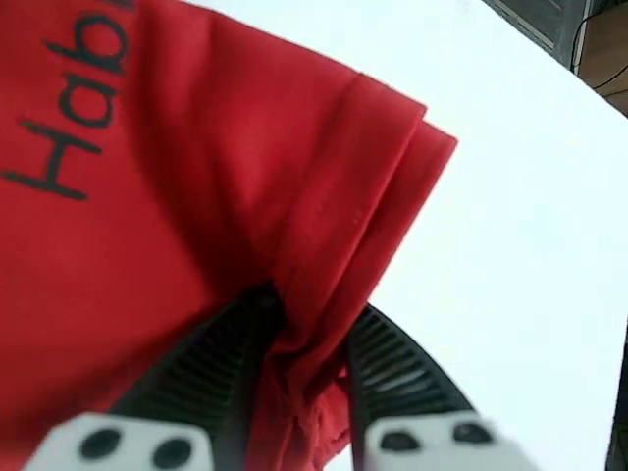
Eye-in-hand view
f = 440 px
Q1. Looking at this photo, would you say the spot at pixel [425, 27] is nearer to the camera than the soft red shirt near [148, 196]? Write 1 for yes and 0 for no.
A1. 0

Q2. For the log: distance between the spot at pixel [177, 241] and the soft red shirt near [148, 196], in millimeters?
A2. 15

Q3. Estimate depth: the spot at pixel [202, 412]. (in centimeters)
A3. 8.4

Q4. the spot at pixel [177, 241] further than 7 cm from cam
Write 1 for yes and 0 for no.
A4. 1

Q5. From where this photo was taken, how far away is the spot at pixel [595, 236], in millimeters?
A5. 323

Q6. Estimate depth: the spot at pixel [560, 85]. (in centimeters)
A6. 31.1

